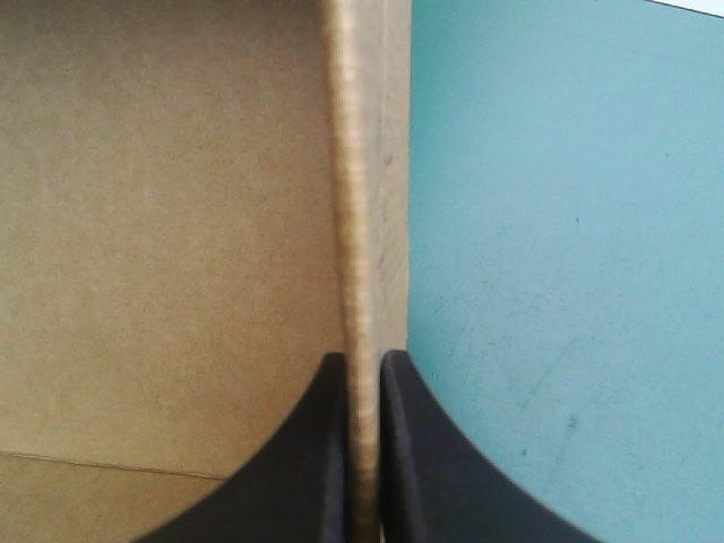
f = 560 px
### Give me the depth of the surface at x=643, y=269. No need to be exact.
about 40 centimeters

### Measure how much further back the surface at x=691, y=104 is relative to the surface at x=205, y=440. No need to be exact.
about 25 centimeters

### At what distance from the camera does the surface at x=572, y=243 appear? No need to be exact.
about 42 centimeters

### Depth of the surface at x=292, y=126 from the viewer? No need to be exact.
about 16 centimeters

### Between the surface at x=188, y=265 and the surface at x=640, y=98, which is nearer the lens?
the surface at x=188, y=265

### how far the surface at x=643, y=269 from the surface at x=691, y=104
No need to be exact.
about 14 centimeters

